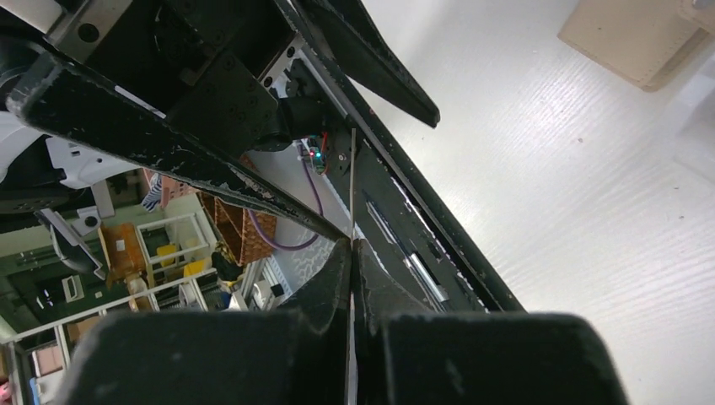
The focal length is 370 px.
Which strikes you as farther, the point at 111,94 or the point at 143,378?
the point at 111,94

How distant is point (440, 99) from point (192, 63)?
29.0 centimetres

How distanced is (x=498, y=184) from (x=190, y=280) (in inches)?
173.55

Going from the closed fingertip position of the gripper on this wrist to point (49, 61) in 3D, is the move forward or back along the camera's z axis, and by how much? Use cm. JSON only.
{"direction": "back", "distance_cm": 4.6}

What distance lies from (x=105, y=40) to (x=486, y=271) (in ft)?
1.23

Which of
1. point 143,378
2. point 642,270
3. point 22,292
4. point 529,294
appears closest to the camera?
point 143,378

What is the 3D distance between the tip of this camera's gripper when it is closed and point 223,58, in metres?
0.10

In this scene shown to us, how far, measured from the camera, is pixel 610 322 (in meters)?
0.30

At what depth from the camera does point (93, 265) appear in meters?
0.62

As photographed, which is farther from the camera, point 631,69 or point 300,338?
point 631,69

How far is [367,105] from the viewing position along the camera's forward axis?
480mm

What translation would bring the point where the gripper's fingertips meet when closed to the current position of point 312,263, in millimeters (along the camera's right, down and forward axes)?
(-83, 100, 564)

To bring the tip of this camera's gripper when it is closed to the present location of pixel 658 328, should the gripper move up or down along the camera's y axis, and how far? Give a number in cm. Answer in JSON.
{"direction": "down", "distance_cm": 7.9}

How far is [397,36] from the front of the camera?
41.1cm

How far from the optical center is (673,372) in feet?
0.91

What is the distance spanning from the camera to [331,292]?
89 mm

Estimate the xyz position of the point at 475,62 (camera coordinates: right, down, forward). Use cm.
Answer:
(11.4, -13.3, 34.3)

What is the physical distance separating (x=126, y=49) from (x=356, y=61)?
0.09 meters

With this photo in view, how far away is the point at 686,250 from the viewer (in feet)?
0.83

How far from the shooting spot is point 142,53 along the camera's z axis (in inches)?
5.25

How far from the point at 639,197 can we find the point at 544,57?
0.426ft

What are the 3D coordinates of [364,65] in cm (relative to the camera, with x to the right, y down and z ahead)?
(0.4, -6.1, 16.0)

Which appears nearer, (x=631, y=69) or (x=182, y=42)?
(x=182, y=42)

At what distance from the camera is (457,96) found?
36.8 cm

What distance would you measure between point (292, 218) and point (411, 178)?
31.6cm

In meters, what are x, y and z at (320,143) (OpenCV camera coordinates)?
(-0.053, -0.093, 0.561)

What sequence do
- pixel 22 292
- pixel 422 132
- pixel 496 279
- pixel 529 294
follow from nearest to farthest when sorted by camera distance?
pixel 529 294
pixel 496 279
pixel 422 132
pixel 22 292
